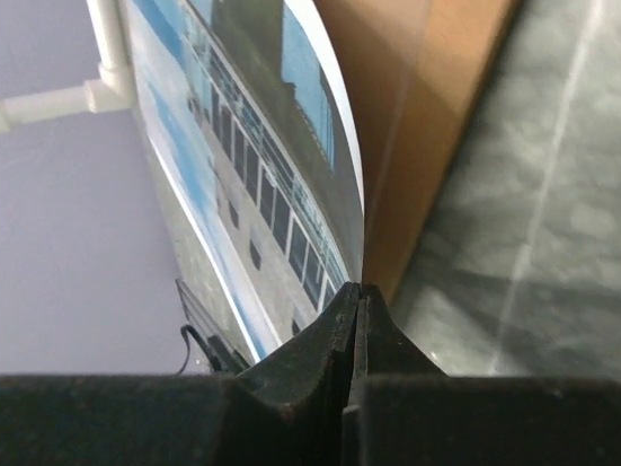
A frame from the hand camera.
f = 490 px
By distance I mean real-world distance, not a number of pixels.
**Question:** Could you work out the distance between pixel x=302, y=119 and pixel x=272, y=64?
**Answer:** Taking depth into account, pixel x=302, y=119 and pixel x=272, y=64 are 0.030 m apart.

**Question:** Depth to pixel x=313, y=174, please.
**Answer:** The camera is separated from pixel x=313, y=174 by 0.187 m.

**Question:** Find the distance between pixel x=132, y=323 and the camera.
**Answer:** The camera's distance to pixel x=132, y=323 comes out to 0.745 m.

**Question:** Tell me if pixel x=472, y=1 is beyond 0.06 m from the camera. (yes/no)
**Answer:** yes

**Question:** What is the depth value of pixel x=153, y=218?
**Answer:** The distance from the camera to pixel x=153, y=218 is 0.728 m.

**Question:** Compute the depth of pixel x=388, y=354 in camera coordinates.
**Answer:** In camera coordinates, pixel x=388, y=354 has a depth of 0.088 m.

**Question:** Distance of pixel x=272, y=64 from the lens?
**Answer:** Pixel x=272, y=64 has a depth from the camera of 0.196 m.

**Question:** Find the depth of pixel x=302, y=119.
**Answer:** The camera depth at pixel x=302, y=119 is 0.182 m.

